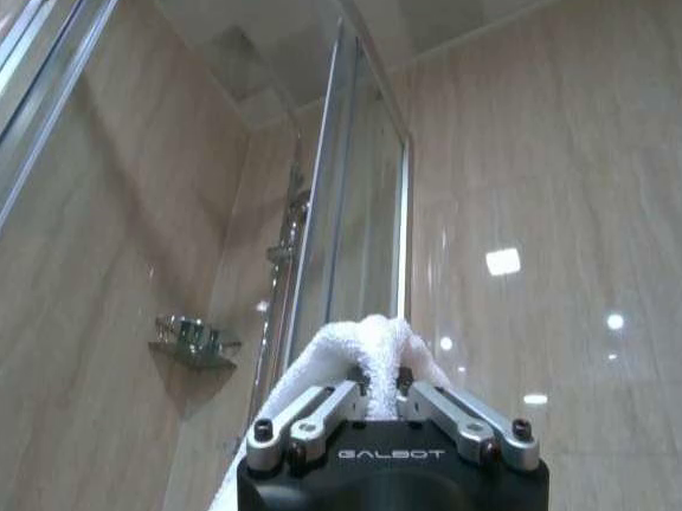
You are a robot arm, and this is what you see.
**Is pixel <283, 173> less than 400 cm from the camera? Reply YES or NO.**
YES

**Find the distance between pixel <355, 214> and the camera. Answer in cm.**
108.8 cm

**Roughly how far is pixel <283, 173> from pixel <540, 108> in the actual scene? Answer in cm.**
107.2 cm

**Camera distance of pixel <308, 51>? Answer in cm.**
166.8 cm

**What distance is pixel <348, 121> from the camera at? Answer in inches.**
44.8 in

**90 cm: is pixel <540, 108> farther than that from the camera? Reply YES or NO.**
YES

